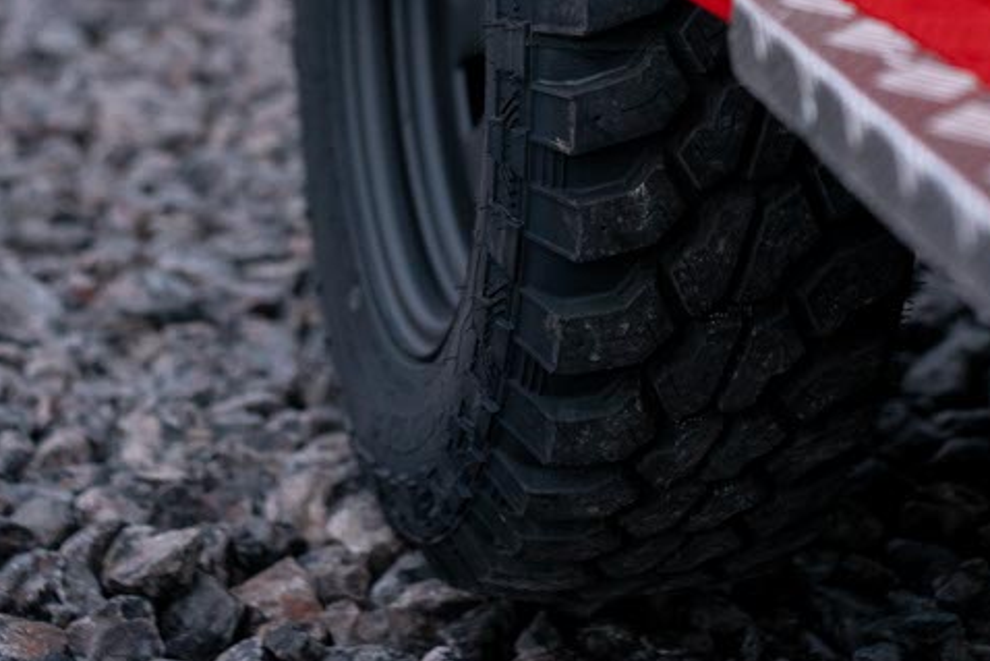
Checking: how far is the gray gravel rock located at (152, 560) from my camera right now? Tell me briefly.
From the viewpoint of this photo, the gray gravel rock located at (152, 560) is 2.01m away.

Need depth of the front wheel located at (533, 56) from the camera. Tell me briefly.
In camera coordinates, the front wheel located at (533, 56) has a depth of 1.78m.

